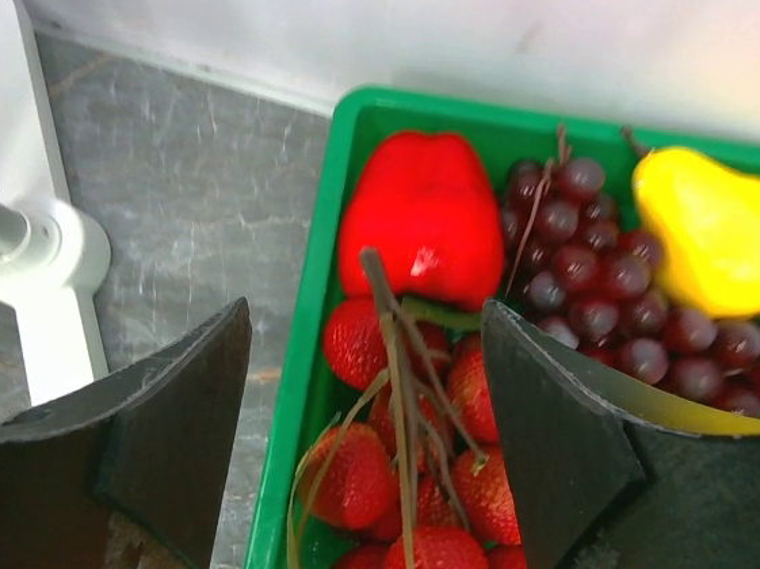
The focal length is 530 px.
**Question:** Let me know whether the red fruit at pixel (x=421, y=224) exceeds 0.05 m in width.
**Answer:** yes

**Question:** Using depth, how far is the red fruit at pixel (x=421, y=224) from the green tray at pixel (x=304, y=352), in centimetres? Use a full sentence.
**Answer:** From the red fruit at pixel (x=421, y=224) to the green tray at pixel (x=304, y=352) it is 7.1 cm.

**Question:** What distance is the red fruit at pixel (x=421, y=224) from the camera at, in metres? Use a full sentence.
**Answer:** The range from the camera to the red fruit at pixel (x=421, y=224) is 0.222 m.

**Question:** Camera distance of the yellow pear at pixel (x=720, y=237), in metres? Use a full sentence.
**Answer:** From the viewpoint of this photo, the yellow pear at pixel (x=720, y=237) is 0.232 m away.

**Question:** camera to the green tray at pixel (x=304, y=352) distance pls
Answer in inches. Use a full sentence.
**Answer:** The green tray at pixel (x=304, y=352) is at a depth of 8.4 in.

